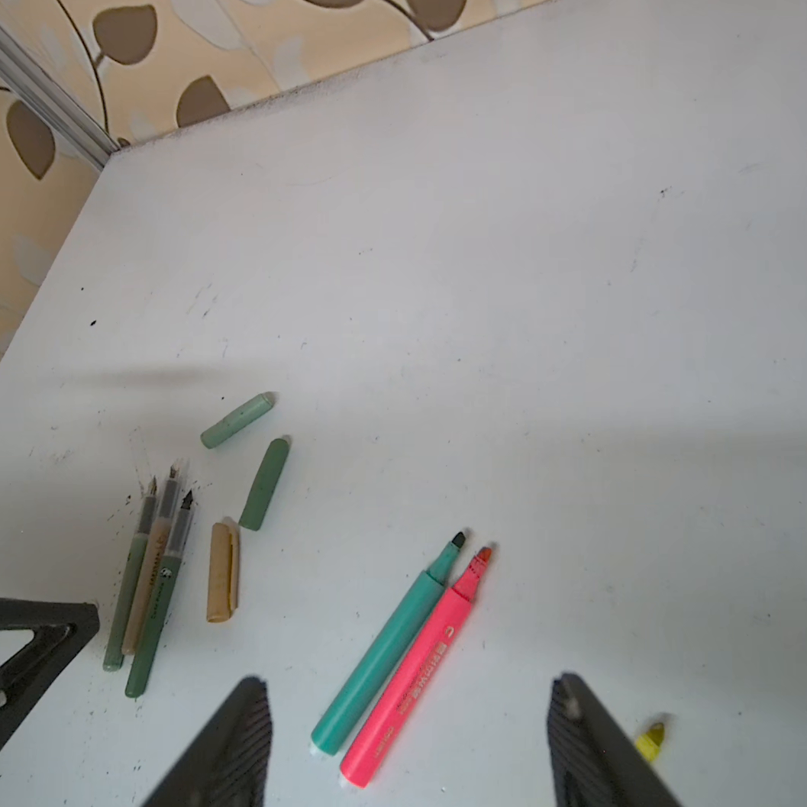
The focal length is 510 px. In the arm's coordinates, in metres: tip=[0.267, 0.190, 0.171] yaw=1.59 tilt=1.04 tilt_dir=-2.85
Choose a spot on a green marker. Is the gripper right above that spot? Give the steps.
Green marker: at (386, 648)
Spot straight below the gripper: (562, 723)
Error right in the image ≈ -0.080 m
Error up in the image ≈ 0.032 m
Image right, in the arm's axes = (cos(yaw), sin(yaw)) = (cos(1.59), sin(1.59)) = (-0.019, 1.000)
Image up, in the arm's axes = (-sin(yaw), cos(yaw)) = (-1.000, -0.019)
Move = error right × image right + error up × image up = -0.080 × (-0.019, 1.000) + 0.032 × (-1.000, -0.019) = (-0.030, -0.081) m
Target = tip + move = (0.267, 0.190) + (-0.030, -0.081) = (0.237, 0.109) m
Distance to move = √((-0.030)² + (-0.081)²) = 0.086 m
Lined up (within 0.02 m)? 0.086 ≥ 0.02, so no
